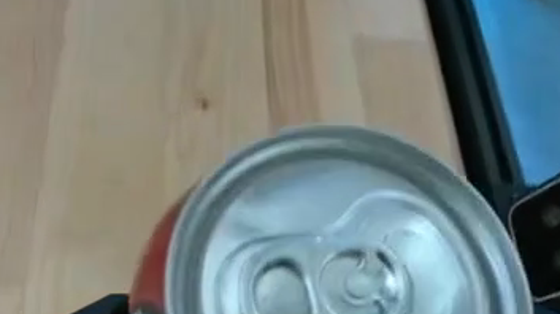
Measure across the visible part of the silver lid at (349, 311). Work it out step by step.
Physical span ~ 5.4 cm
Edges: (167, 311), (530, 311)
Apparent span = 530 - 167 = 363 px
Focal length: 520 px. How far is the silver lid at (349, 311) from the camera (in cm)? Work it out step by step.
Distance = focal length * physical span / apparent span = 520 * 5.4 / 363 = 7.7 cm
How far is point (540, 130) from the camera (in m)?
1.40
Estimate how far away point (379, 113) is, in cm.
25.0
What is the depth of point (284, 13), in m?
0.27
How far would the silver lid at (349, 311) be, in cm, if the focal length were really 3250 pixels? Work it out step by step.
Distance = focal length * physical span / apparent span = 3250 * 5.4 / 363 = 48.3 cm
